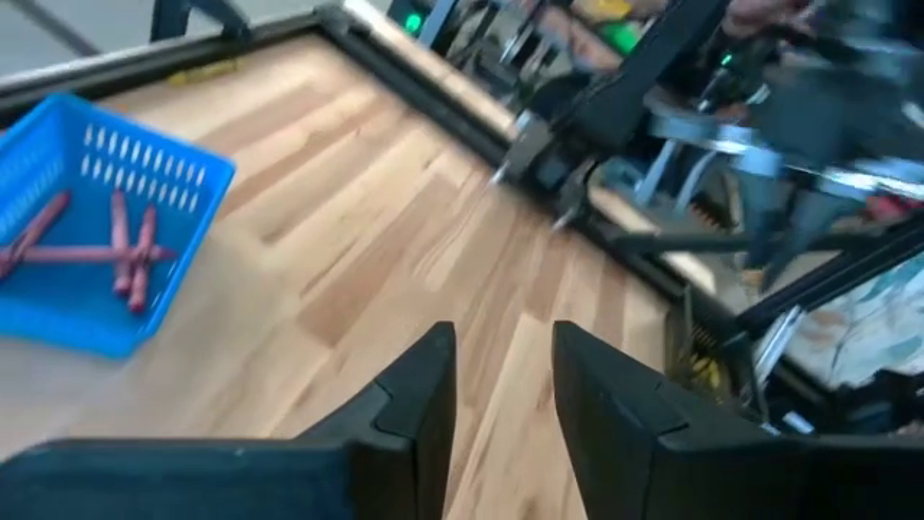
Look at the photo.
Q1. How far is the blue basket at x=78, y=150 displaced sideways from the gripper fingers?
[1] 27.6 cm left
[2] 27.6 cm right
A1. 1

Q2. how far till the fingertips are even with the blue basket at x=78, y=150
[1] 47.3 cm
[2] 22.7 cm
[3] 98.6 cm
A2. 2

